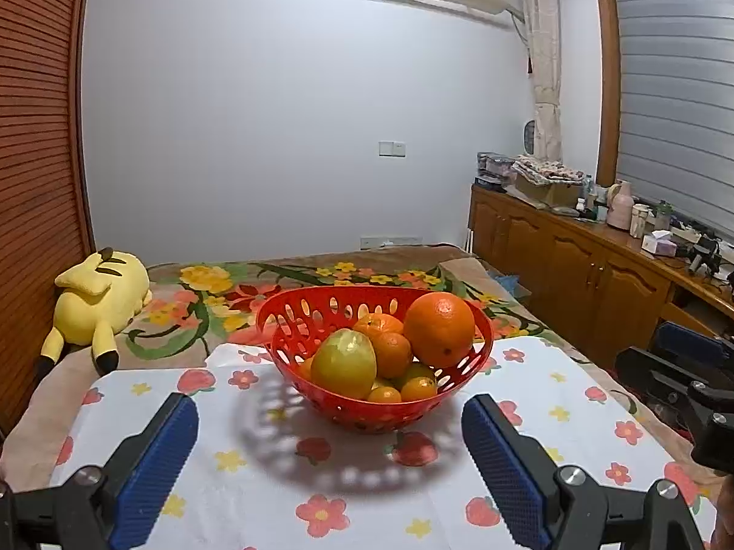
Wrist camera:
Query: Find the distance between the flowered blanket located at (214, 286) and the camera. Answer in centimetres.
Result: 129.1 cm
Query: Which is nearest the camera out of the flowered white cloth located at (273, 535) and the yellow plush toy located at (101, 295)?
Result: the flowered white cloth
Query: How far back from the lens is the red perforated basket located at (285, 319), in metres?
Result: 0.430 m
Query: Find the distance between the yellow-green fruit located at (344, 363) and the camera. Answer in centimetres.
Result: 31.0 cm
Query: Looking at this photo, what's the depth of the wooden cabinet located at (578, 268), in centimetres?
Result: 144.1 cm
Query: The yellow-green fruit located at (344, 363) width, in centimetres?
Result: 5.5 cm
